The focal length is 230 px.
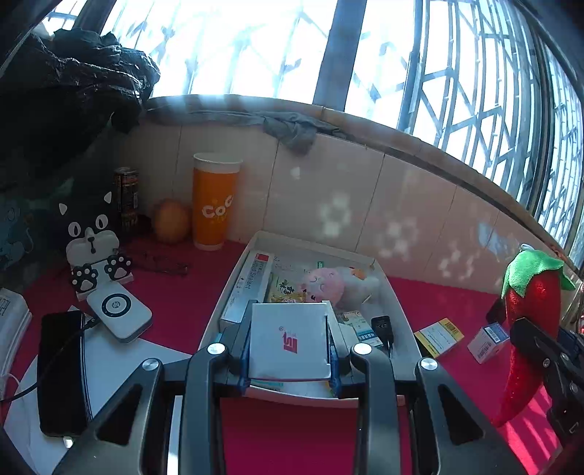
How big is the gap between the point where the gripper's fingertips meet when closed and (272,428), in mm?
140

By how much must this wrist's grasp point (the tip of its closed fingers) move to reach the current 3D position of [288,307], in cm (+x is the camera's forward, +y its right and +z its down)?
(-3.8, 0.0, -1.0)

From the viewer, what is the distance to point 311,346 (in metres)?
0.08

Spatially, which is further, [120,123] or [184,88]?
[184,88]

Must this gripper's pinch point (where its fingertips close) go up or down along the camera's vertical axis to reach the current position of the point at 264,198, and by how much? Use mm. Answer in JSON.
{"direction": "up", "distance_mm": 129}

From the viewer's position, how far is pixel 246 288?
291 millimetres

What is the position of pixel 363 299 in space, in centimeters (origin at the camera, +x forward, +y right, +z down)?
(31.8, 11.1, 7.6)

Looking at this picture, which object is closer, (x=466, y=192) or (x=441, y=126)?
(x=466, y=192)

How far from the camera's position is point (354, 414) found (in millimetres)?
185

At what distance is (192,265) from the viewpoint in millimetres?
352

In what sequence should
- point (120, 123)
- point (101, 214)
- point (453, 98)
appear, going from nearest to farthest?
point (101, 214)
point (120, 123)
point (453, 98)

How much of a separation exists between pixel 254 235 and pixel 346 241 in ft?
0.61

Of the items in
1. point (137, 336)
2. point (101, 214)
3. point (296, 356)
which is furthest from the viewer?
point (101, 214)

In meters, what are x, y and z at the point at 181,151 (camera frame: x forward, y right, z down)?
(0.378, -0.211, -0.189)

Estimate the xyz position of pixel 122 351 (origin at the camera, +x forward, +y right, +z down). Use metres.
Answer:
(0.178, -0.185, 0.115)

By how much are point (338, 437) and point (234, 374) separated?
0.593ft

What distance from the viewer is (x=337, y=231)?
0.45m

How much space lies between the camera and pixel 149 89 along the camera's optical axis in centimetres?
29.9

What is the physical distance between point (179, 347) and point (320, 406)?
16.7cm

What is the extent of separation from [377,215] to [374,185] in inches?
2.50

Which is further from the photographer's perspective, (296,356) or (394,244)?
(394,244)

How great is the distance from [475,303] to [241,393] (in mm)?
641

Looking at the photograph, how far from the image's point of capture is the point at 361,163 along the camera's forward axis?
38.5 cm

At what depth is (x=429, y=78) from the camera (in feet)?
1.49

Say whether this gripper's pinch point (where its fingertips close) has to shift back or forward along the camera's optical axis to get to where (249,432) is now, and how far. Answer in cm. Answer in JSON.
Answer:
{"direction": "forward", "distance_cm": 2.2}

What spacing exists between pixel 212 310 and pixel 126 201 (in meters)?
0.27

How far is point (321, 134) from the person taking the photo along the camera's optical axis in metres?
0.36
